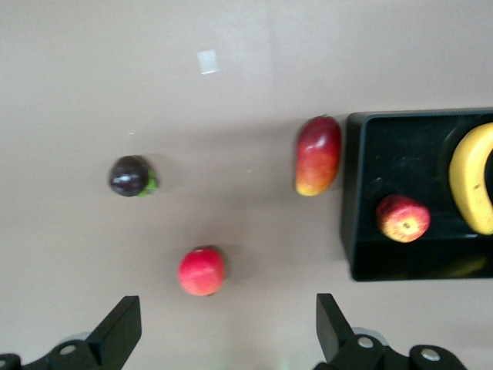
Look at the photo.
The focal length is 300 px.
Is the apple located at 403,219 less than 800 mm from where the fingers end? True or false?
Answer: True.
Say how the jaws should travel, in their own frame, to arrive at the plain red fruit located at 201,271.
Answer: Left: 67 mm / down: 99 mm / forward: 308 mm.
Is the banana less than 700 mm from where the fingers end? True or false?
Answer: True.
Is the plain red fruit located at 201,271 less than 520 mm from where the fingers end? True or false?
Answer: True.
